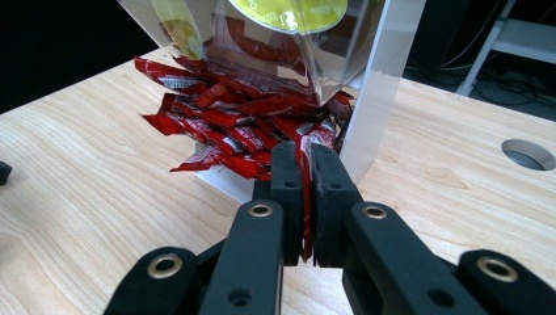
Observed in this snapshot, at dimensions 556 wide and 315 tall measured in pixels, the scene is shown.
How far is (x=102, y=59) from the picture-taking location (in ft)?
2.76

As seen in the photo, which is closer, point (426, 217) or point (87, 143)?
point (426, 217)

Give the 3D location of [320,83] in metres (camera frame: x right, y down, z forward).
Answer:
(0.019, -0.033, 0.129)

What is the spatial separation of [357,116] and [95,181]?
25.7 centimetres

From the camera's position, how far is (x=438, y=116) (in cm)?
35.2

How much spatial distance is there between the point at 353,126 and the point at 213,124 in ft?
0.29

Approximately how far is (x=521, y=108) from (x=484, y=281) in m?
1.92

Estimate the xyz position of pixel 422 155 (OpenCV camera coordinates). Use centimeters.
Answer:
(15.4, -0.2, 30.2)

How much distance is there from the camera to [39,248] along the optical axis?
0.23 metres

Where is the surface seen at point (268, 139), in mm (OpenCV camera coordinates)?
(-6, -11, 177)

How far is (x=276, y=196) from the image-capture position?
80mm

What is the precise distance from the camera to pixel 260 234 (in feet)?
0.21

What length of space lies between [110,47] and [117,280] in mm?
862

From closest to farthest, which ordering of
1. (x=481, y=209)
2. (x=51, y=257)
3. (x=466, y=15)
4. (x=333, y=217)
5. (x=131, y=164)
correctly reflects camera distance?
(x=333, y=217)
(x=51, y=257)
(x=481, y=209)
(x=131, y=164)
(x=466, y=15)

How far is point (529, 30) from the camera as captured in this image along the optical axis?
139.5 centimetres

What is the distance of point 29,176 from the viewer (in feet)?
0.93

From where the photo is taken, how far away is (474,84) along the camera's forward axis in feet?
5.36

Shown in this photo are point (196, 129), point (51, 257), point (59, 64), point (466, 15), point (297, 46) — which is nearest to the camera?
point (297, 46)

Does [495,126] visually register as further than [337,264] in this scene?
Yes

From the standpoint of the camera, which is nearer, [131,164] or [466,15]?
[131,164]

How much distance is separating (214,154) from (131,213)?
13.1cm

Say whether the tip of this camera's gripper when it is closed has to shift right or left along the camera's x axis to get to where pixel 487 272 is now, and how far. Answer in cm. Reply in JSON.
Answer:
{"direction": "right", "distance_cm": 3.2}

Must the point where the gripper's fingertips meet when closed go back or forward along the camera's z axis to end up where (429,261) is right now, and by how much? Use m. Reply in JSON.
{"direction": "back", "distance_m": 0.057}

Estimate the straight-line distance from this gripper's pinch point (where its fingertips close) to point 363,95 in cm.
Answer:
7.5

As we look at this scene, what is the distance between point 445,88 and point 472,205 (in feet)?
5.21

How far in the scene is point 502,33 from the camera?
138.8 cm

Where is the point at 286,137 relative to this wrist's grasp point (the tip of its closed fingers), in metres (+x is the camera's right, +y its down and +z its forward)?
(-0.003, -0.019, 0.063)
